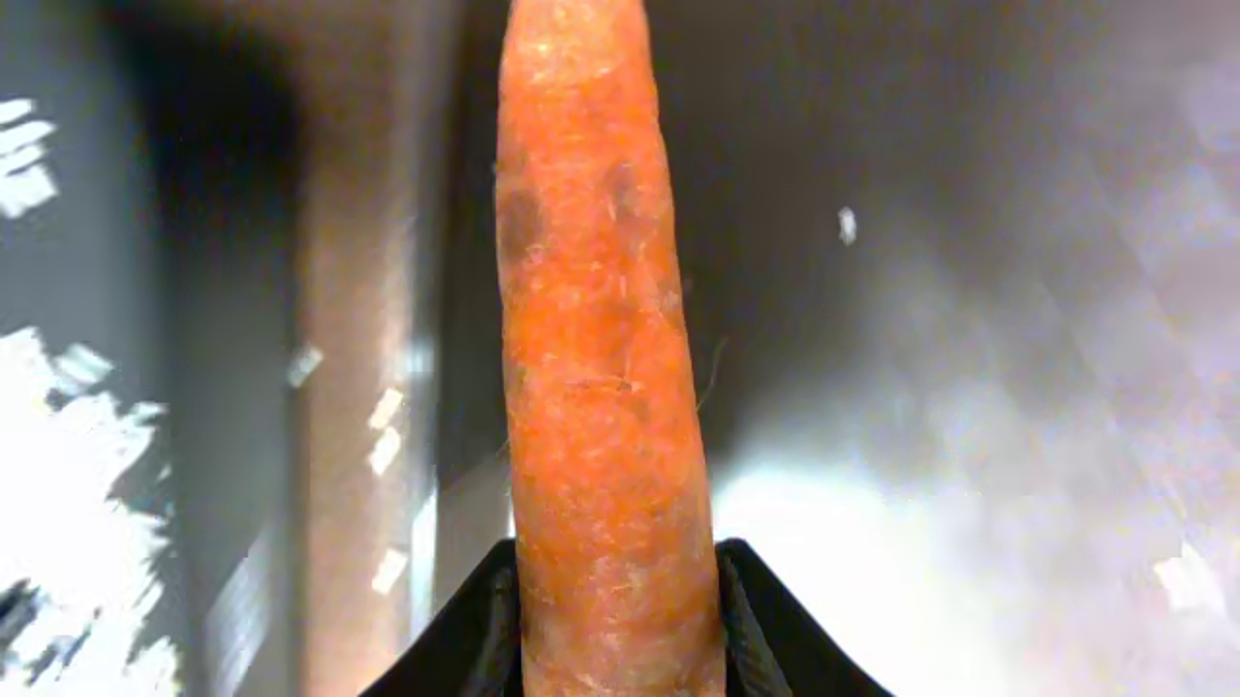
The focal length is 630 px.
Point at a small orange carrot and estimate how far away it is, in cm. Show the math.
Location: (591, 349)
Opposite edges: (502, 355), (688, 344)
Apparent span = √((688 - 502)² + (355 - 344)²) = 186 px
Real span ≈ 2.3 cm
Distance from the camera = focal length × real span / apparent span = 630 × 2.3 / 186 = 7.8 cm
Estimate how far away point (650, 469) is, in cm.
7.4
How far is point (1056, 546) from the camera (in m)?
0.109
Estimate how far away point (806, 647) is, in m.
0.061
